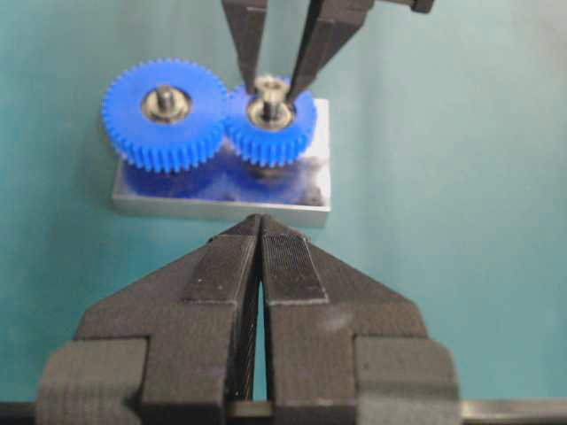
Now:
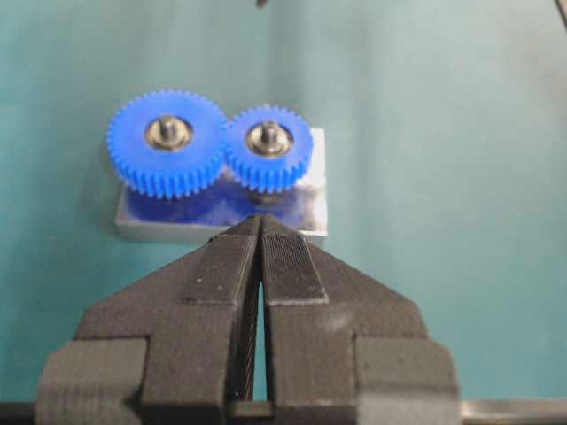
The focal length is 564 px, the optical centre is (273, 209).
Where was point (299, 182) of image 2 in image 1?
[302, 155]
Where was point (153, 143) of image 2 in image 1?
[150, 115]
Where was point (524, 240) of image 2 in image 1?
[534, 216]
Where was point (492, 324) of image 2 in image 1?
[499, 303]
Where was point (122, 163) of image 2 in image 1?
[118, 135]
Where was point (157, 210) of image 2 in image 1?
[155, 184]
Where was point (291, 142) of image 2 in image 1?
[294, 114]
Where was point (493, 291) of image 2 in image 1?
[500, 269]
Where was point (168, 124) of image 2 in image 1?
[166, 95]
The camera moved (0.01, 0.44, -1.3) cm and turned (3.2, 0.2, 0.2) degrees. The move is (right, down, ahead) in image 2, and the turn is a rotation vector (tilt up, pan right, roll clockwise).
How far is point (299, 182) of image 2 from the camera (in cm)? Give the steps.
Match in image 1: (302, 155)
Lens distortion: small
Without the rotation = (302, 155) rotated by (-3.2, -0.2, -0.2) degrees = (300, 187)
Disparity in y = 187 - 182 = 5 px, too small to triangulate
Depth by eye: about 42.0 cm
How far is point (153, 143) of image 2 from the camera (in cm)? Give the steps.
Match in image 1: (150, 115)
Lens distortion: small
Without the rotation = (150, 115) rotated by (-3.2, -0.2, -0.2) degrees = (149, 147)
Disparity in x = 149 - 153 = -4 px, too small to triangulate
Depth by eye: about 37.7 cm
